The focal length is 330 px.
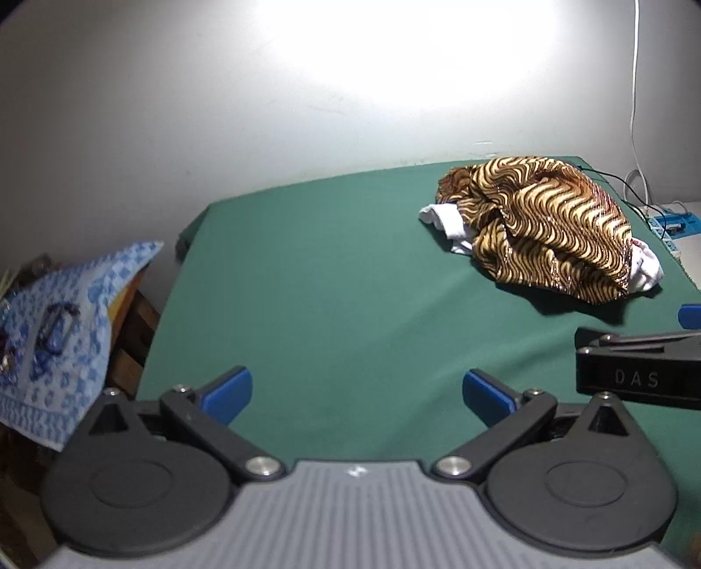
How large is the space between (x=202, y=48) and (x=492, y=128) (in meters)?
0.551

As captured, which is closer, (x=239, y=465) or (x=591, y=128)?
(x=239, y=465)

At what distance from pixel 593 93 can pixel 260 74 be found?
66.1cm

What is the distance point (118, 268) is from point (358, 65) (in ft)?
1.860

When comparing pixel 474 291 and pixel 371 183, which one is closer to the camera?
pixel 474 291

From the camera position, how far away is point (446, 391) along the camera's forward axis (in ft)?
0.965

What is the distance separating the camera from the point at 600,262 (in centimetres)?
28.8

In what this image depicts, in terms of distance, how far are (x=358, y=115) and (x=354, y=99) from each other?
0.106 ft

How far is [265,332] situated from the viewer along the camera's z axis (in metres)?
0.370

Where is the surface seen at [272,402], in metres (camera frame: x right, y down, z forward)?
(-0.091, 0.108, 0.310)

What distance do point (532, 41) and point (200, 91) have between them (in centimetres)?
60.4

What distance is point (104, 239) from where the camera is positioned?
629mm

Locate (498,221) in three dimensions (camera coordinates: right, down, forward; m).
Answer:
(0.161, -0.087, 0.360)

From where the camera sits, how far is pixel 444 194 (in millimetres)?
474

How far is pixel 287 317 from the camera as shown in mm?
381

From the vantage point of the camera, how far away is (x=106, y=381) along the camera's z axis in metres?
0.469

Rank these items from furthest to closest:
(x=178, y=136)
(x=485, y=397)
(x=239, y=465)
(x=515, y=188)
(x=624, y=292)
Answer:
(x=178, y=136)
(x=515, y=188)
(x=624, y=292)
(x=485, y=397)
(x=239, y=465)

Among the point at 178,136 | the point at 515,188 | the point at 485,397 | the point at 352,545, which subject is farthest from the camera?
the point at 178,136

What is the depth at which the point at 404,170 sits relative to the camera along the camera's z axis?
582 mm

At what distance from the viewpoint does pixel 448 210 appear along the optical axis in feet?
1.355

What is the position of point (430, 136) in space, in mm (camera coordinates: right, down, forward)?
(127, -294, 556)

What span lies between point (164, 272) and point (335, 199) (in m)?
0.506

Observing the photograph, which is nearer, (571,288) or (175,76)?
(571,288)
